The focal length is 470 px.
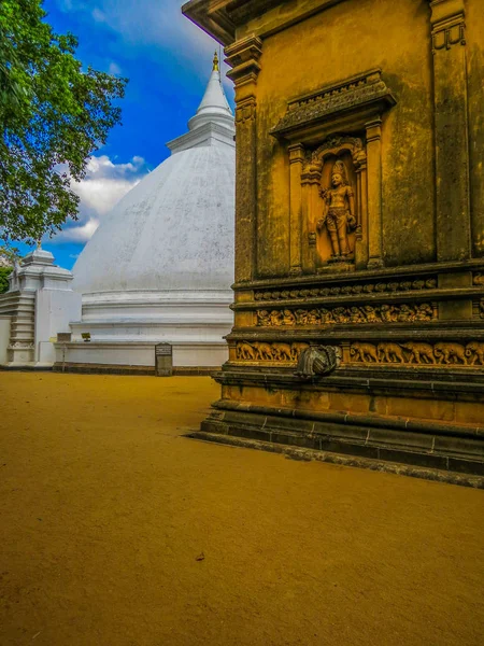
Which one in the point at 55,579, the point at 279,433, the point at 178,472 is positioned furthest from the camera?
the point at 279,433

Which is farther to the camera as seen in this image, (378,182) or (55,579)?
(378,182)

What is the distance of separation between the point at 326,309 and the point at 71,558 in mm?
3797

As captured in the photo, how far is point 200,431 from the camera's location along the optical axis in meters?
6.09

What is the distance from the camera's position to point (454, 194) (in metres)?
4.74

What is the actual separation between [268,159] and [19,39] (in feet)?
15.3

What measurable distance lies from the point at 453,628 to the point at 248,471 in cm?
251

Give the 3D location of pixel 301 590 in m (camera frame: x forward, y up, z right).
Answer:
(2.40, -1.36, 0.30)

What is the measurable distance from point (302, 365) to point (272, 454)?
1.02 metres

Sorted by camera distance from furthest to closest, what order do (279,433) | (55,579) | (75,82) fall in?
(75,82), (279,433), (55,579)

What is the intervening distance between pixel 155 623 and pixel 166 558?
0.61m

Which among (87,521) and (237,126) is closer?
(87,521)

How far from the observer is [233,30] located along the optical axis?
716cm

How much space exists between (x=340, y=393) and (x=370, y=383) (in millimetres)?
427

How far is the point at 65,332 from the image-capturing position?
19.3 metres

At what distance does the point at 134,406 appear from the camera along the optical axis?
860cm

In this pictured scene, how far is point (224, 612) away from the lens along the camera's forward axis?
2.21 meters

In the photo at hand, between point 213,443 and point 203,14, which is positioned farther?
point 203,14

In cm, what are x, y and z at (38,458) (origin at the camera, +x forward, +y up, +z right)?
(496, -142, -215)

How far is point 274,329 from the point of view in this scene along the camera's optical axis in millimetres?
5910

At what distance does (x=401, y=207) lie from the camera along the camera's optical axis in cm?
515

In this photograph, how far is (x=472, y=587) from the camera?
7.97ft

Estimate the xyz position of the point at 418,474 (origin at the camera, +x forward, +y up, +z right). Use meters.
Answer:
(4.21, -1.35, 1.58)
